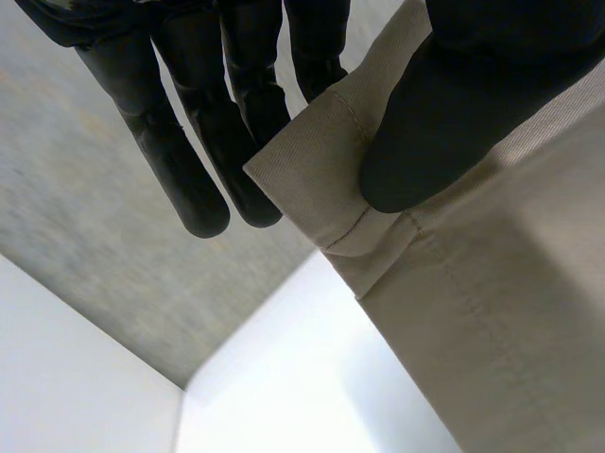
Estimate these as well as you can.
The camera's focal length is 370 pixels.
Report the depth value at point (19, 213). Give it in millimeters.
Close to 618 millimeters.
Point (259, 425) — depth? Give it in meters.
It's 0.44 meters away.
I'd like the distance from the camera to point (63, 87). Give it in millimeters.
That's 600 millimeters.
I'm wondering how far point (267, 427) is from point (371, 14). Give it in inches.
~28 inches
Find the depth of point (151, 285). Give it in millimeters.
Somewhere near 683 millimeters.
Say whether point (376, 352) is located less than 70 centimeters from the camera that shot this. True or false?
true
